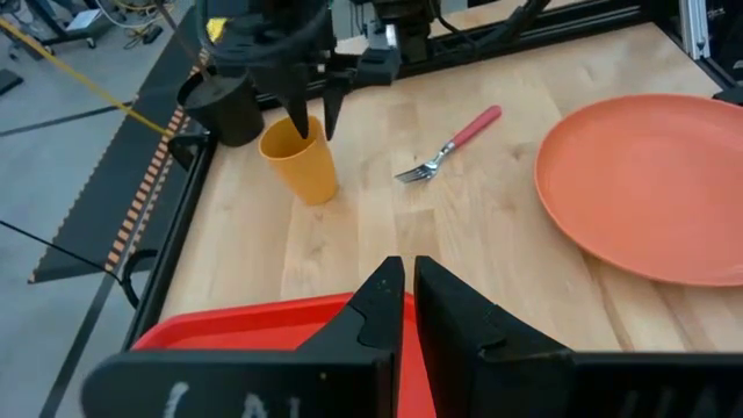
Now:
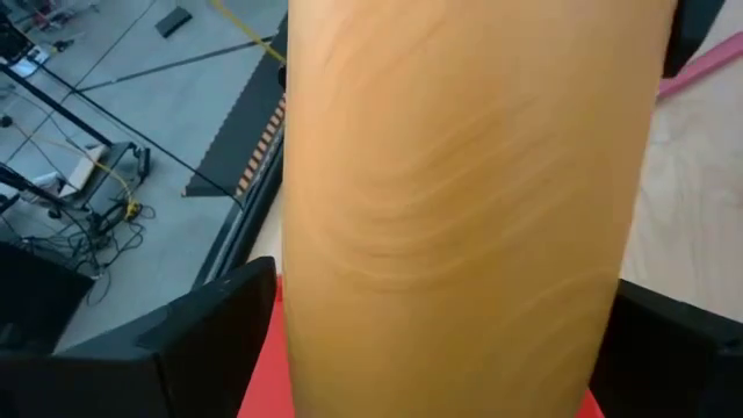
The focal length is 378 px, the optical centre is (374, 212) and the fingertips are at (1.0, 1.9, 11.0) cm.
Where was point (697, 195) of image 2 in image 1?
[480, 203]
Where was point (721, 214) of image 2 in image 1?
[493, 214]
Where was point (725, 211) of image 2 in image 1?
[495, 213]
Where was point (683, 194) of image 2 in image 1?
[472, 204]
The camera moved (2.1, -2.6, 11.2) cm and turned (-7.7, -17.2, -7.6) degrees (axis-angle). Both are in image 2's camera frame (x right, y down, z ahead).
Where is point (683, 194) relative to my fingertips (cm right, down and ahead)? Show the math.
Same point in image 1: (472, 204)
Lens distortion: small
Corrected for the turn = (472, 204) rotated by (7.7, 17.2, 7.6) degrees = (613, 171)
Shift in x = 613 - 683 = -70 px
Pixels from centre = 613 - 374 = 239 px
Depth = (focal length · move right - pixels from centre · move ahead) / shift = (378 · 2.1 - 239 · 11.2) / (-70) = (793.8 - 2676.8) / (-70) = -1883 / (-70) = 26.9 cm
Right of the camera ≈ 22.3 cm
Down from the camera ≈ -1.3 cm
Offset = (right, down, depth) - fingertips = (22.3, -1.3, 26.9) - (1.0, 1.9, 11.0) = (21.3, -3.2, 15.9) cm
Between the fingers? no
